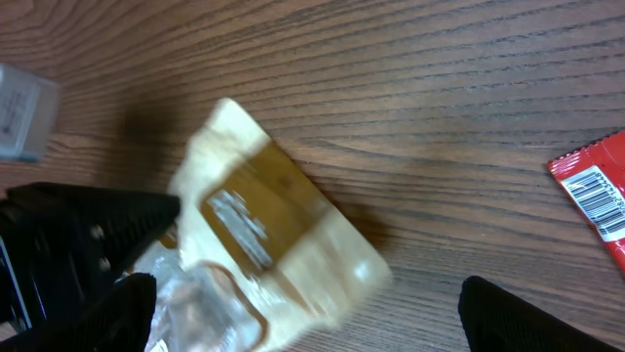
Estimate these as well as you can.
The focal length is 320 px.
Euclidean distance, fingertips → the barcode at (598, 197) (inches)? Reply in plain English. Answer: Measured at the fingertips, my distance to the barcode at (598, 197) is 5.8 in.
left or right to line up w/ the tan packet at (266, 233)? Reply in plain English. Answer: Relative to my fingers, the tan packet at (266, 233) is on my left.
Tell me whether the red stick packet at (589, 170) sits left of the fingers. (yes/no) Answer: No
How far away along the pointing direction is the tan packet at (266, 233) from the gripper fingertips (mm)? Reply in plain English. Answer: The axial distance from the jaws to the tan packet at (266, 233) is 107 mm.
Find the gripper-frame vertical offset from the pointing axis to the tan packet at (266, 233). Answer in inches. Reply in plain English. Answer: For the arm to point straight at the tan packet at (266, 233), its up/down shift in the end effector's frame is 2.1 in down.
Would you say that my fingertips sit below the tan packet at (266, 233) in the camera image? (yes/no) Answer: Yes.
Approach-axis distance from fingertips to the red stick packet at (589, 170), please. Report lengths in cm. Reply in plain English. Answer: The axial distance from the jaws to the red stick packet at (589, 170) is 6.5 cm.
